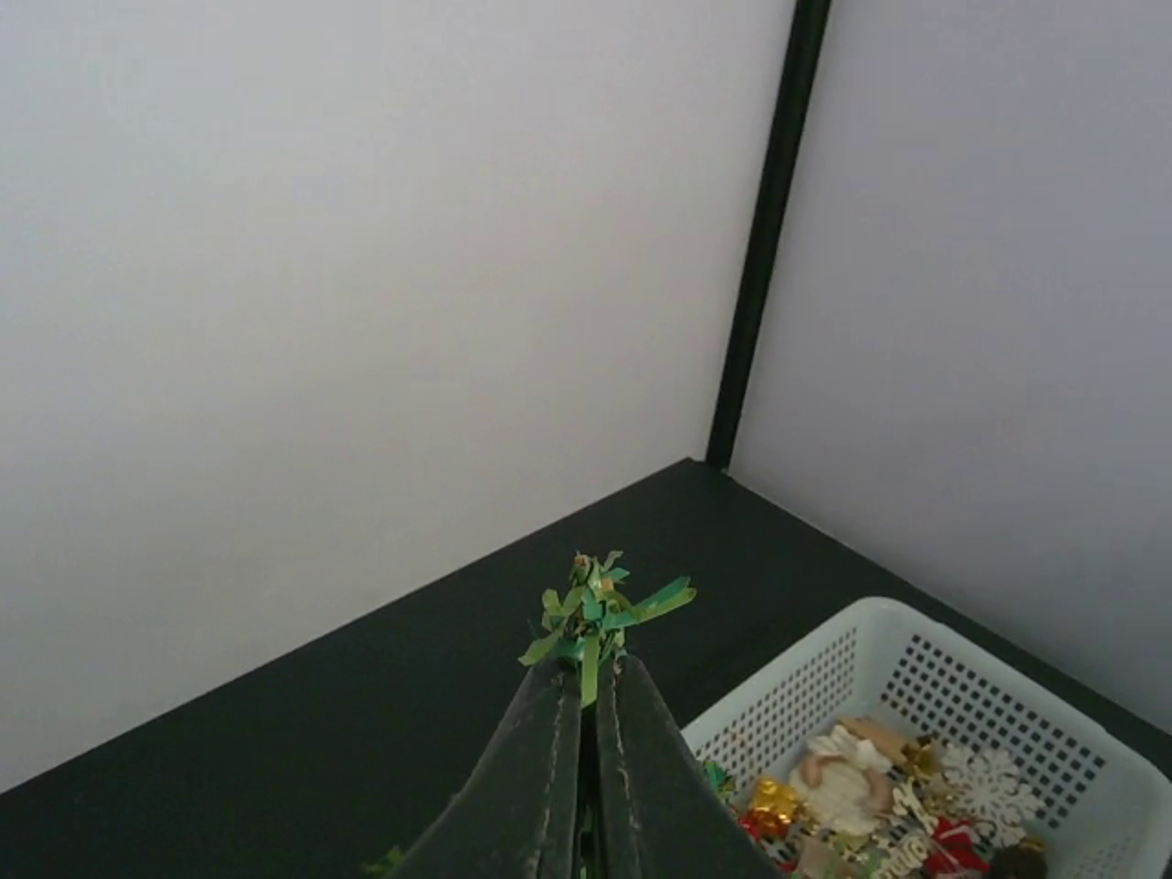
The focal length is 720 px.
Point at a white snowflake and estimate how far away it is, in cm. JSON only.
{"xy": [998, 801], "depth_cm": 58.2}
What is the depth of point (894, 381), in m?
0.86
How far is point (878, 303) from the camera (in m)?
0.84
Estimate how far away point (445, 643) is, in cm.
71.6
